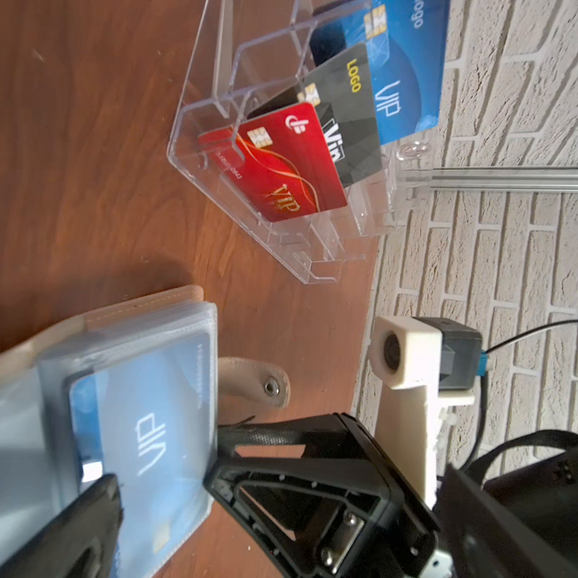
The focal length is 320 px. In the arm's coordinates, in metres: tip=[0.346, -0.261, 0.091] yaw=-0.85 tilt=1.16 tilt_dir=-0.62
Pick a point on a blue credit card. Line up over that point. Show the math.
Blue credit card: pixel (147, 431)
Where the gripper would land: (151, 434)
Offset right in the image ≈ -0.002 m
Offset up in the image ≈ 0.001 m
Image right, in the arm's axes = (cos(yaw), sin(yaw)) = (cos(-0.85), sin(-0.85)) = (0.660, -0.751)
Image up, in the arm's axes = (-sin(yaw), cos(yaw)) = (0.751, 0.660)
Move = offset right × image right + offset up × image up = -0.002 × (0.660, -0.751) + 0.001 × (0.751, 0.660) = (-0.001, 0.002) m
Goal = tip + move = (0.346, -0.261) + (-0.001, 0.002) = (0.345, -0.259) m
Distance to move = √((-0.001)² + 0.002²) = 0.002 m
Lined up before moving (within 0.02 m)? 0.002 < 0.02, so yes
